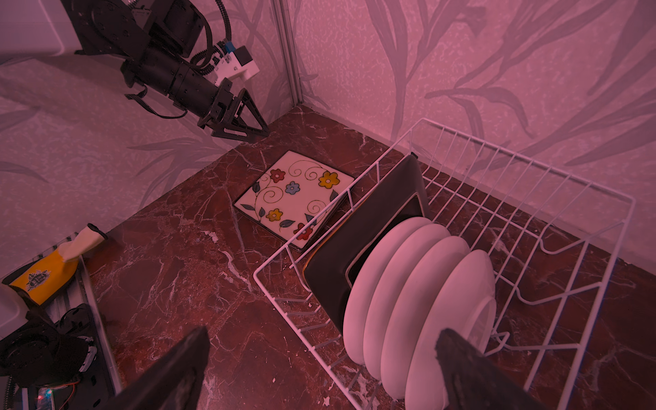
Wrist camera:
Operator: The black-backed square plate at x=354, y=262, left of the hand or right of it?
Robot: right
